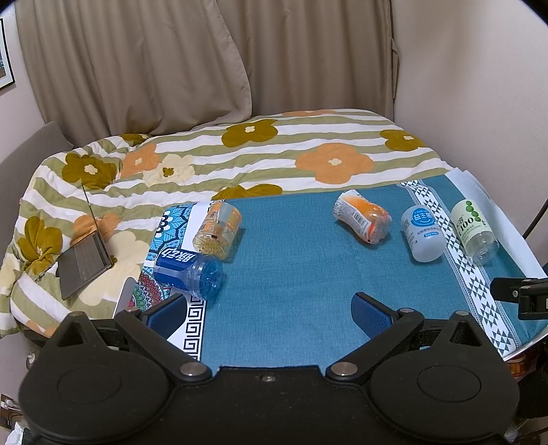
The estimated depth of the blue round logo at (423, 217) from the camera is 0.341 meters.
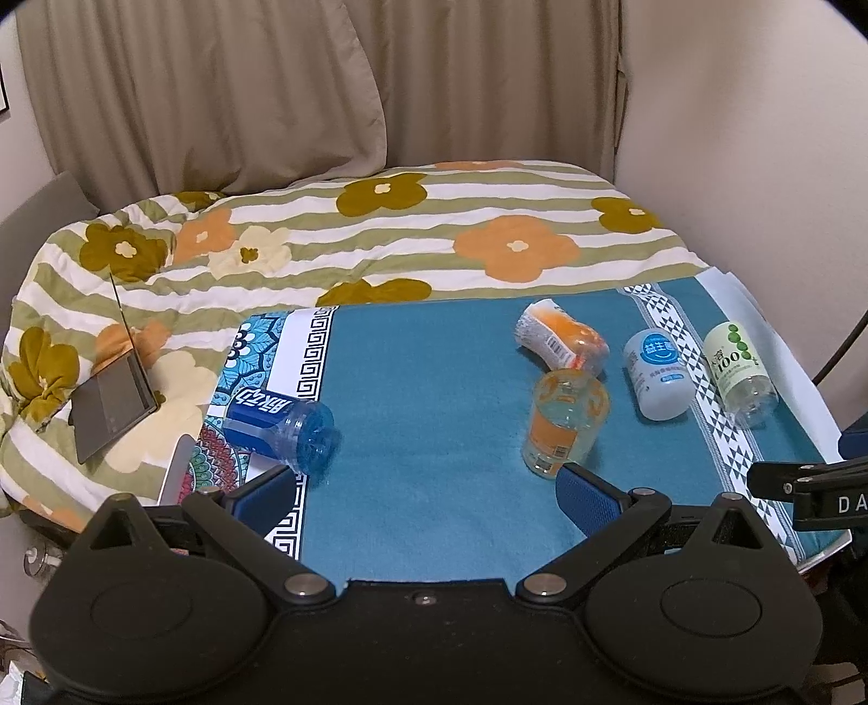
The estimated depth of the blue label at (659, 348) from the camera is 0.344 meters.
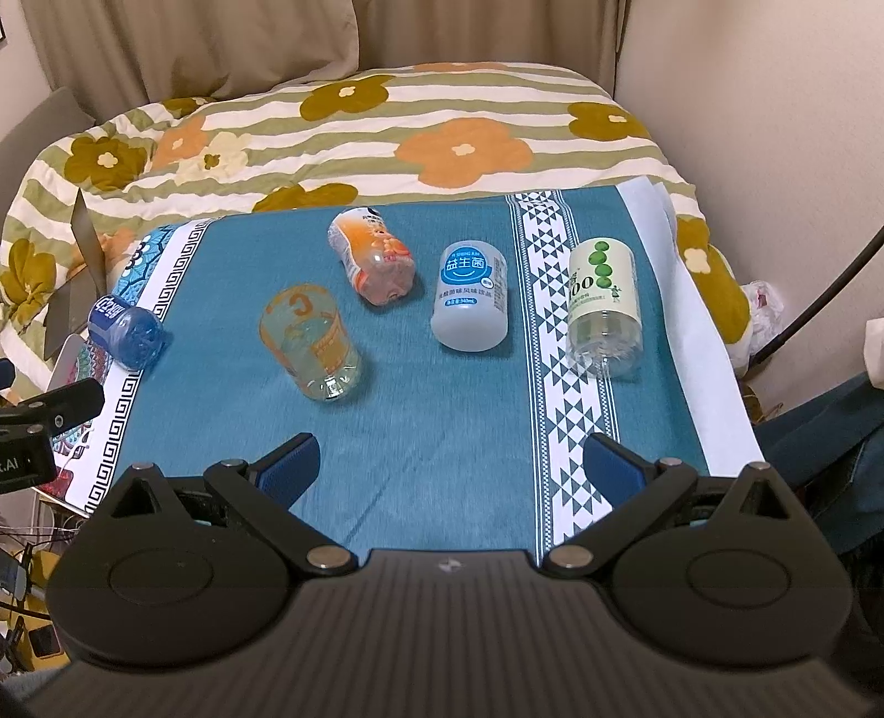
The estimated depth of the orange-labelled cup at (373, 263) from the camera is 0.338 meters.
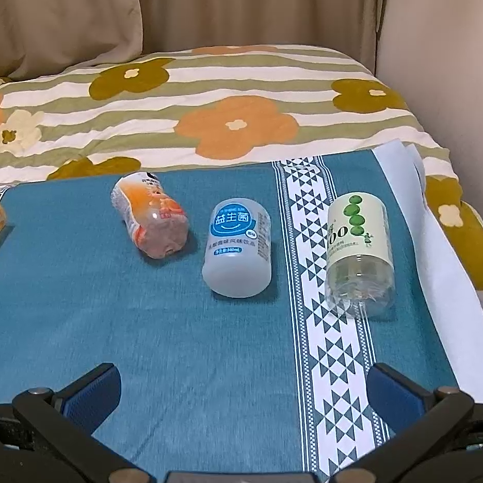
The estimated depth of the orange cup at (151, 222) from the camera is 0.353 meters.
